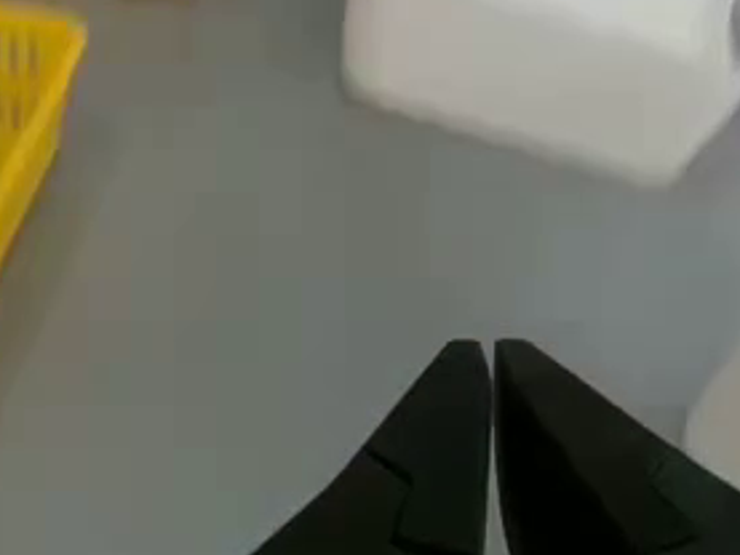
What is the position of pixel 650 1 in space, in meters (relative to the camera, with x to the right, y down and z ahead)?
(0.156, -0.154, 0.474)

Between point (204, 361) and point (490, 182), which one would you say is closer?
point (204, 361)

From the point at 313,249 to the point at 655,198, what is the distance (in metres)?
0.174

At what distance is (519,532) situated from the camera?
8.9 centimetres

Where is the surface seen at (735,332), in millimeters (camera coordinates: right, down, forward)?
(159, 24, 373)

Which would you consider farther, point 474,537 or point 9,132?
point 9,132

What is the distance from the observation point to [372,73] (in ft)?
1.326

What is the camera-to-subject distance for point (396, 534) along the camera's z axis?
0.063 meters

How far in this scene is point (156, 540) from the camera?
275 millimetres

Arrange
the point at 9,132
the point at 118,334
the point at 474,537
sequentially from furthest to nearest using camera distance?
1. the point at 9,132
2. the point at 118,334
3. the point at 474,537

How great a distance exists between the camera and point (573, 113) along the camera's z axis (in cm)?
39.6

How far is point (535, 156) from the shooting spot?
1.369ft

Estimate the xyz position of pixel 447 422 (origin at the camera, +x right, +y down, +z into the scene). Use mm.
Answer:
(7, 14, 82)

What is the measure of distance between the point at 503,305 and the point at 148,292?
0.457 feet

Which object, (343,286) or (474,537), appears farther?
(343,286)

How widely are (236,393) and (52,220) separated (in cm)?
10.2

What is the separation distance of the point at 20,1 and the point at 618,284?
0.994ft

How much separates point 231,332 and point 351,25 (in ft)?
0.511

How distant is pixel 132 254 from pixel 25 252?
0.038 m

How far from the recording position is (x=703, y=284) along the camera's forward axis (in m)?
0.387

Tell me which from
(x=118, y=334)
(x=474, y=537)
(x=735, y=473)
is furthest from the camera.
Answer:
(x=118, y=334)

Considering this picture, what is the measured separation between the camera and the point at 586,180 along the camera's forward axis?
41.5 cm

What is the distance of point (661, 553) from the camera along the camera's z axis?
0.192 feet
